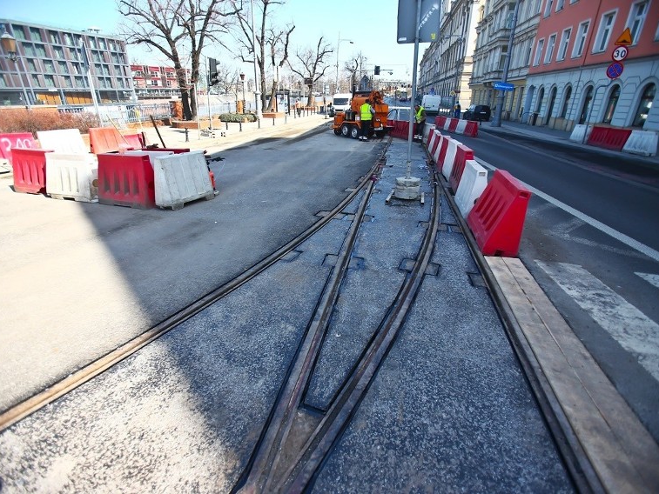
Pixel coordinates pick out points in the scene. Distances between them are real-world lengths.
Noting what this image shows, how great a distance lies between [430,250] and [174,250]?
3690 mm

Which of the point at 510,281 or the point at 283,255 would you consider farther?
the point at 283,255

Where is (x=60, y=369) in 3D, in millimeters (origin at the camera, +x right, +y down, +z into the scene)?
(-2165, 985, 2734)

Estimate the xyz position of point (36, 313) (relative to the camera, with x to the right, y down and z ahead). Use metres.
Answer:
(-2.97, 0.68, 3.44)

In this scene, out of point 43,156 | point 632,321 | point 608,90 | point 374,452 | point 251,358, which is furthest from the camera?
point 608,90

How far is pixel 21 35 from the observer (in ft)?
234

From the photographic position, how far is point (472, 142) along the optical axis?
58.7ft

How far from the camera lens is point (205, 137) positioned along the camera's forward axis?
19657mm

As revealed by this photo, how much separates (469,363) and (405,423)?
856mm

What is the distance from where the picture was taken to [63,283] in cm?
402

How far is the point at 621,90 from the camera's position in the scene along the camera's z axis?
770 inches

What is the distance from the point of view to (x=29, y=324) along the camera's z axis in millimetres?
3262

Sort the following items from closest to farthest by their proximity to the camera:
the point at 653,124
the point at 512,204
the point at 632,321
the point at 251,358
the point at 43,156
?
the point at 251,358 → the point at 632,321 → the point at 512,204 → the point at 43,156 → the point at 653,124

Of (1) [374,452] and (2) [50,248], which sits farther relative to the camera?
(2) [50,248]

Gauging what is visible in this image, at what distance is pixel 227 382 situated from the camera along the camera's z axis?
2.60 meters

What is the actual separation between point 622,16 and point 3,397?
2959 cm

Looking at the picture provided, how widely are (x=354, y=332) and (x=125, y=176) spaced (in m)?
6.02

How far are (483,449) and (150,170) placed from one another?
23.0 ft

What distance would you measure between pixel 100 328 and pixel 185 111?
26.2 metres

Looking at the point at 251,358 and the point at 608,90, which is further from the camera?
the point at 608,90

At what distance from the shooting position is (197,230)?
18.6 ft

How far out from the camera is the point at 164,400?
2.44 meters

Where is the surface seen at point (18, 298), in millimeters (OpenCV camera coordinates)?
(-3390, 566, 3709)
